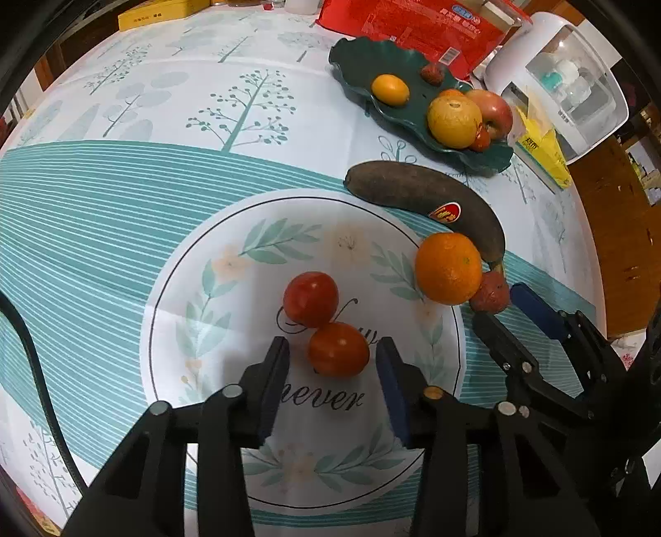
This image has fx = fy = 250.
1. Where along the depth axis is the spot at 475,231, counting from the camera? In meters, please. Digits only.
0.165
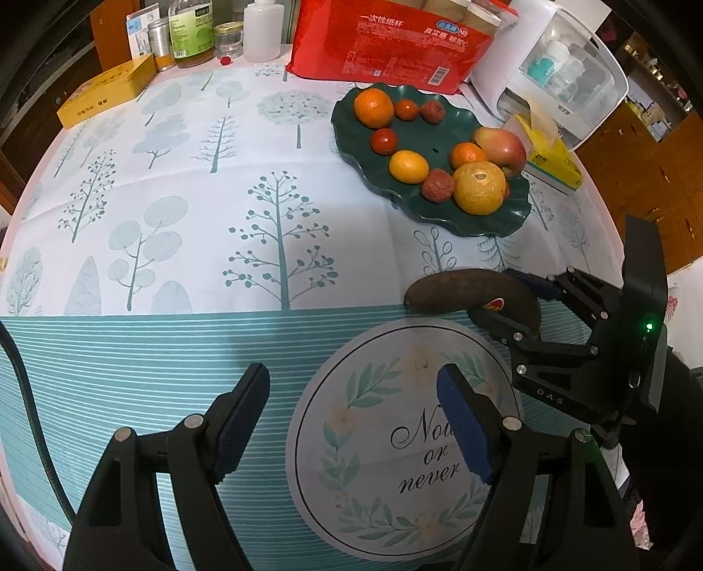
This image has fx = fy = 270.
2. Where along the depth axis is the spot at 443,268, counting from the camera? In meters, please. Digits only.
0.222
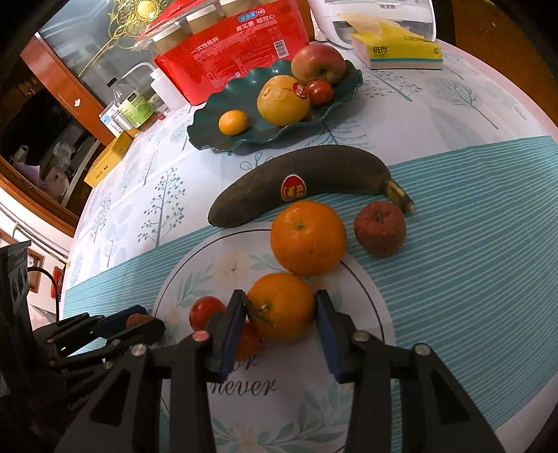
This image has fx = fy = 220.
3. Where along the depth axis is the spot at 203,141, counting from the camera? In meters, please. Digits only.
0.223
